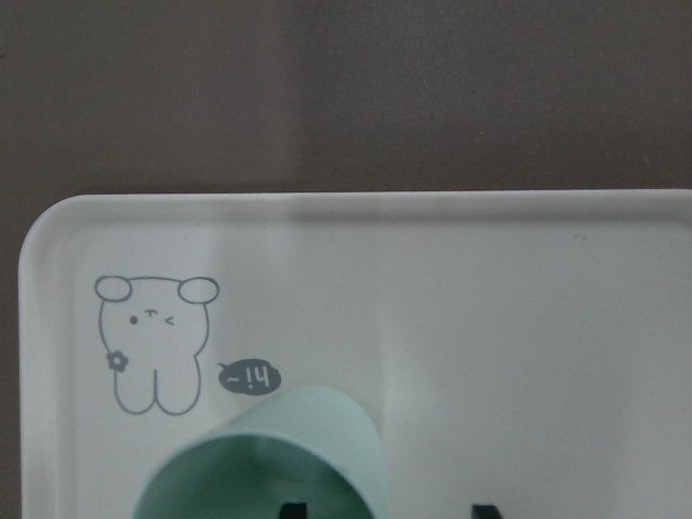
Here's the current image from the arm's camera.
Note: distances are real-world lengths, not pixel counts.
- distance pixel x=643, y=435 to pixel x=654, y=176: 105 mm
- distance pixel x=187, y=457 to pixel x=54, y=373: 80 mm
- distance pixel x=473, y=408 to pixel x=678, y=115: 145 mm
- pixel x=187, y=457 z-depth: 206 mm
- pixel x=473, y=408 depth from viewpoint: 210 mm
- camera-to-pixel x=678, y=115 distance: 200 mm
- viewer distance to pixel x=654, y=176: 202 mm
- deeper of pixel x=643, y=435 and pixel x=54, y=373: pixel x=54, y=373
